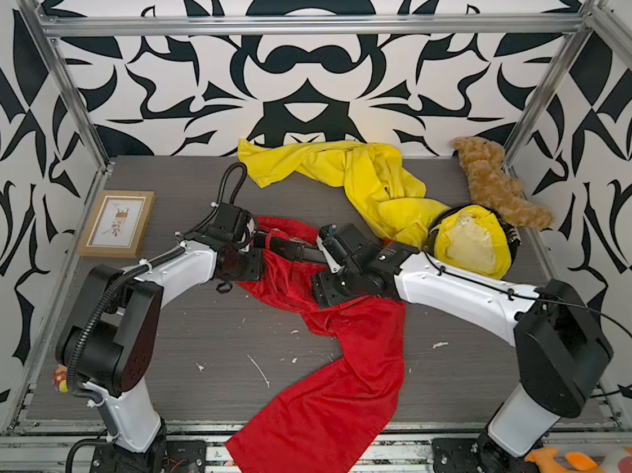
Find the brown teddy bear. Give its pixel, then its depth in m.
(491, 184), 1.069 m
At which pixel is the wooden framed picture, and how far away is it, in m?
(119, 223), 1.066 m
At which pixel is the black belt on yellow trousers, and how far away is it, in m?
(513, 238), 1.027 m
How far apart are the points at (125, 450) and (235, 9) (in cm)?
85.7
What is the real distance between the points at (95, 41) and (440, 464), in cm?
111.3
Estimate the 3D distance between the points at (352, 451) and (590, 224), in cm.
70.5
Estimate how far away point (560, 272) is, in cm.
105.0
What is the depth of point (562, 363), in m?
0.46
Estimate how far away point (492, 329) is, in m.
0.52
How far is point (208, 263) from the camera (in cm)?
66.4
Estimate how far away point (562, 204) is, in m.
1.02
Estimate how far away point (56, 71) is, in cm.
100.8
